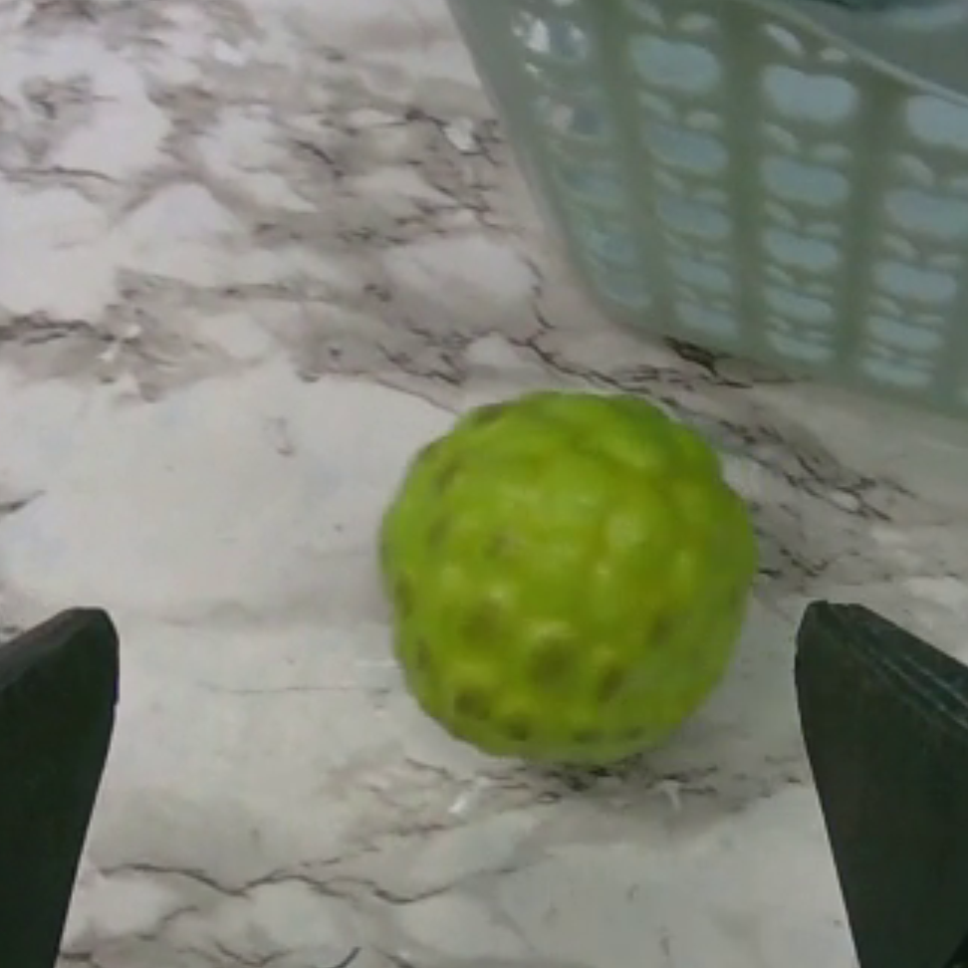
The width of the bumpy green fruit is 6.9 cm.
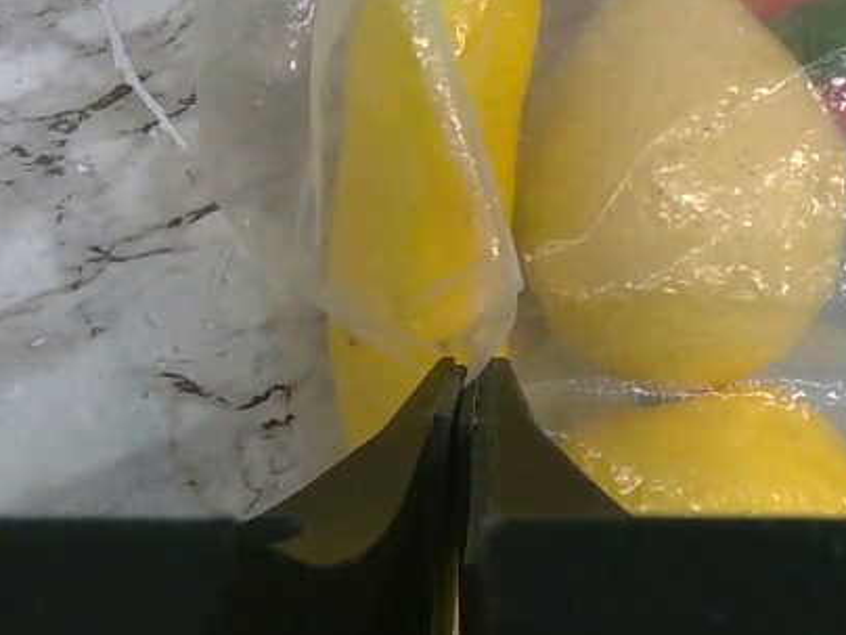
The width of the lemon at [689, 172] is 7.3 cm.
